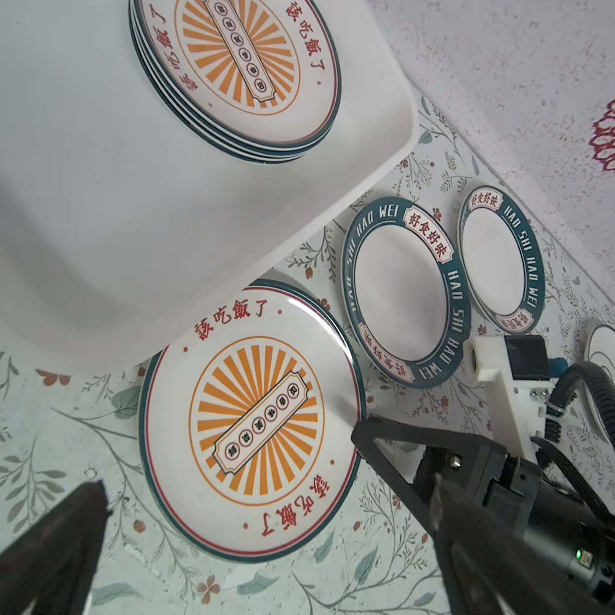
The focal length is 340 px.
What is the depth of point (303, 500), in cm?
25.4
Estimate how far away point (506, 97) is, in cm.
45.4
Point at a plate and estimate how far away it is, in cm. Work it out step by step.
Location: (253, 393)
Edges: (158, 502), (354, 356)
Apparent size = √((354 − 158)² + (502 − 356)²) = 244 px
Physical size ≈ 17.6 cm
Distance from the camera = focal length × physical size / apparent size = 340 × 17.6 / 244 = 24.5 cm
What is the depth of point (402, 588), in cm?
29.4
